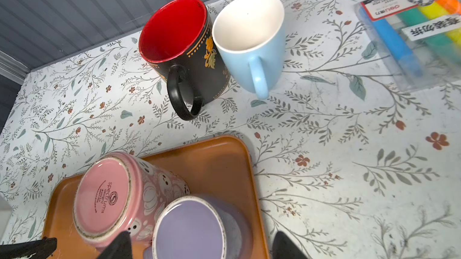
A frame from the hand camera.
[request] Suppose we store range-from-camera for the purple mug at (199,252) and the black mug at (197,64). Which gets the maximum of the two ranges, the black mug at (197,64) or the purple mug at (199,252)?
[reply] the black mug
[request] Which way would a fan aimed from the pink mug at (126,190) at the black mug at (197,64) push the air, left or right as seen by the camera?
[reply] right
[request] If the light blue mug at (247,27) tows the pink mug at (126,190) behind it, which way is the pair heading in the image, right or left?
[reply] right
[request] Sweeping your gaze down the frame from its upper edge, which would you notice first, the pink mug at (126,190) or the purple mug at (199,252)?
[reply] the pink mug
